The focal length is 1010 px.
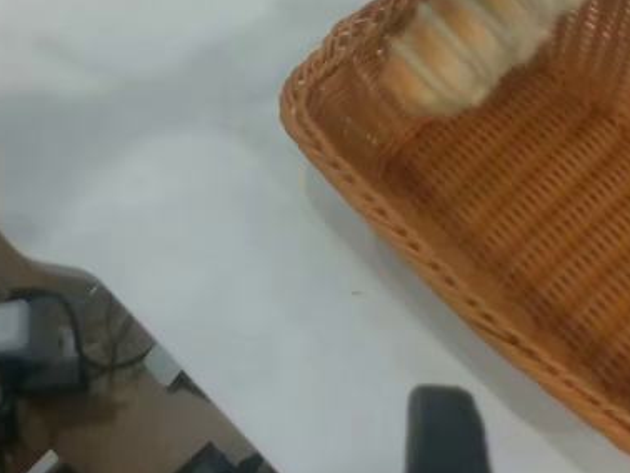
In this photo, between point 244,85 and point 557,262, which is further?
point 244,85

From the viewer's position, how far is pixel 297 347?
582 millimetres

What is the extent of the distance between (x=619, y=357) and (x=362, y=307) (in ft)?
0.464

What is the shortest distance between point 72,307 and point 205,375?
1052 mm

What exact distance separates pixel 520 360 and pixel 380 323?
0.127m

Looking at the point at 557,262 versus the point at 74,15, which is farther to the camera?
the point at 74,15

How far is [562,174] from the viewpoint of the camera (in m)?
0.587

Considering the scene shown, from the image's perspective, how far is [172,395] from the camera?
1511 mm

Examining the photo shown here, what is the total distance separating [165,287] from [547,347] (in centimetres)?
22.7

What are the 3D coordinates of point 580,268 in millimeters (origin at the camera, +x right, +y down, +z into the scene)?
(145, 18, 559)

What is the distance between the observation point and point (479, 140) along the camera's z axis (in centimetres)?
60.6

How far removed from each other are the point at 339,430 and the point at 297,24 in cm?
28.1

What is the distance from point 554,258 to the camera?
564 mm

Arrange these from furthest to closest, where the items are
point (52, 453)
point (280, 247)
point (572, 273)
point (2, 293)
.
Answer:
point (2, 293) > point (52, 453) > point (280, 247) > point (572, 273)

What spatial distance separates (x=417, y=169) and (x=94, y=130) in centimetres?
22.3

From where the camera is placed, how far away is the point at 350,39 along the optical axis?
22.01 inches

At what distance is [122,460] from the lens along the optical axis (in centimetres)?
148.4

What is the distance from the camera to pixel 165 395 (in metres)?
1.513

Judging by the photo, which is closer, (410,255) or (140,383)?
(410,255)

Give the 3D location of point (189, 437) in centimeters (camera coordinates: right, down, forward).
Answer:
(-18.3, 29.2, 148.1)

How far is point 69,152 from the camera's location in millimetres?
672

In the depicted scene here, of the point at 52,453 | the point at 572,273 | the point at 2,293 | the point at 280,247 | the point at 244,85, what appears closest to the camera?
the point at 572,273

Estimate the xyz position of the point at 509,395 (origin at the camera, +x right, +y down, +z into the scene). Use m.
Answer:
(0.104, 0.085, 0.549)
